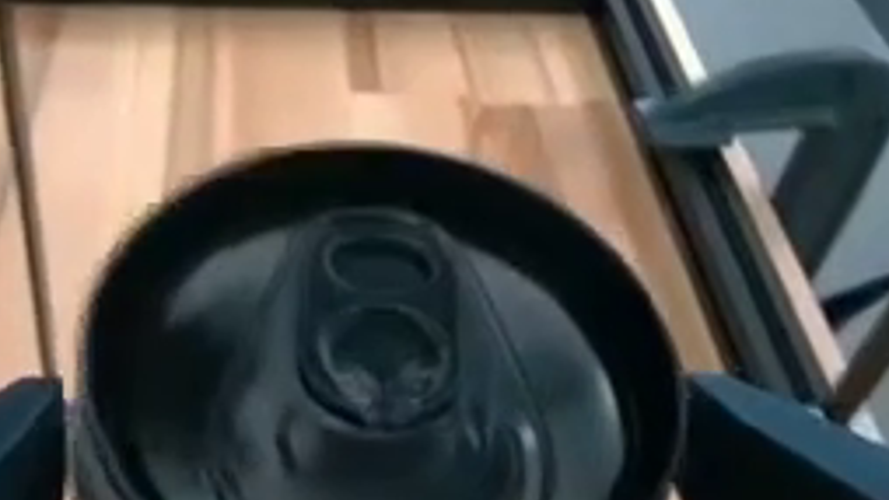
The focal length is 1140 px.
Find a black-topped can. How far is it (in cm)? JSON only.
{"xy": [376, 442], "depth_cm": 9.4}
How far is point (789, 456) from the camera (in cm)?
8.7
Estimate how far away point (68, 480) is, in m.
0.10
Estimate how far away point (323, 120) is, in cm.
43.7
